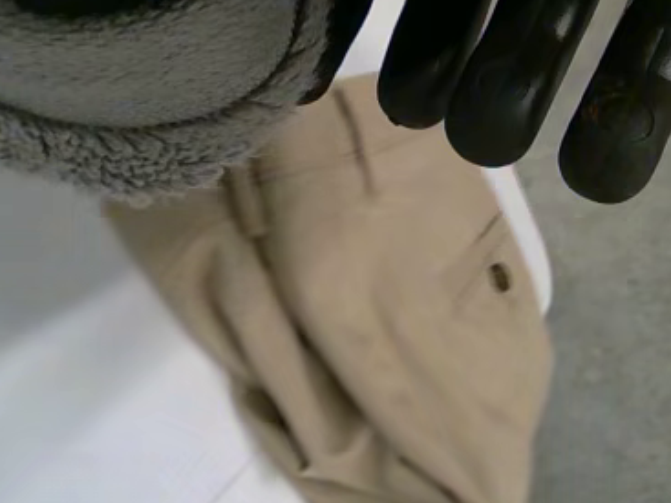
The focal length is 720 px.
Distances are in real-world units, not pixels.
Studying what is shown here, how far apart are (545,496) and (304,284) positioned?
657 millimetres

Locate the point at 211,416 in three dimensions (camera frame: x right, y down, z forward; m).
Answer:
(-0.044, 0.058, 0.265)

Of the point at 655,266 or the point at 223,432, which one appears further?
the point at 655,266

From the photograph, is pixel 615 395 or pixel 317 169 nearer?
pixel 317 169

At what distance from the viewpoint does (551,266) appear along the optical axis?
68.9cm

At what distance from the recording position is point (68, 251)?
23.6cm

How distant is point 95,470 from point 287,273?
0.09 metres

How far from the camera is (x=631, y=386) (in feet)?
2.31

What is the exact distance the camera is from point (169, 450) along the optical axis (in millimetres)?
252

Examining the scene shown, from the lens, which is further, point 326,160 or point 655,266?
point 655,266

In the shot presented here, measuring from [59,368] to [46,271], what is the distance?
3.0 centimetres

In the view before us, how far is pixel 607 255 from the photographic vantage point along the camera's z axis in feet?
2.17

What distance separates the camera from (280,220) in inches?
10.21

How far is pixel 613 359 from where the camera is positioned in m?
0.70

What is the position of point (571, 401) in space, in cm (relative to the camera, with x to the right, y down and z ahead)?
(24.3, 15.4, 74.2)

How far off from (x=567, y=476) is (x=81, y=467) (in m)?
0.67

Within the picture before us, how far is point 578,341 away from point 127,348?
0.56 meters

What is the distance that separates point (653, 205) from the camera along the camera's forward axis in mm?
621

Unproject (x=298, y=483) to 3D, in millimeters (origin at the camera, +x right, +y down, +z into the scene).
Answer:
(-14, 89, 288)

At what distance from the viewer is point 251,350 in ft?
0.86

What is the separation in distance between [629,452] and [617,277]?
0.20 metres
